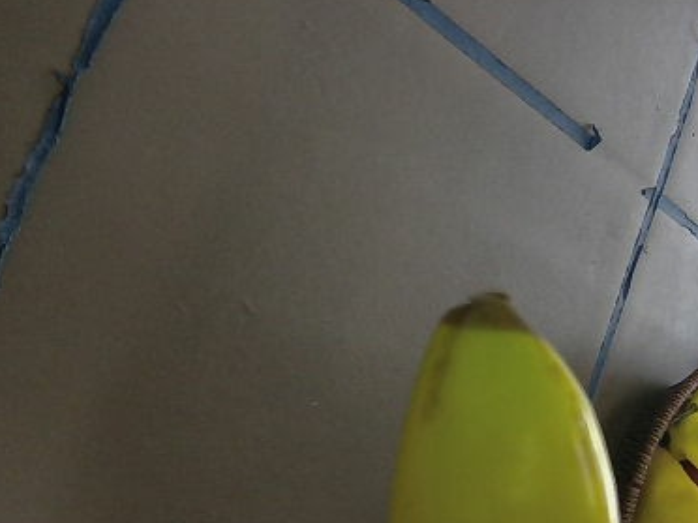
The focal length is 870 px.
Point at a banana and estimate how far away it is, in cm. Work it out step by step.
Position in the image: (505, 520)
Endpoints: (393, 494), (612, 483)
Apparent size = sqrt((612 - 393)**2 + (494 - 483)**2) = 219 px
True size ~ 3.2 cm
Distance from the camera = focal length * true size / apparent size = 870 * 3.2 / 219 = 12.7 cm
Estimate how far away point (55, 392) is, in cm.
32.4
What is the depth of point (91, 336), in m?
0.331
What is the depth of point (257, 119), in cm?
36.8
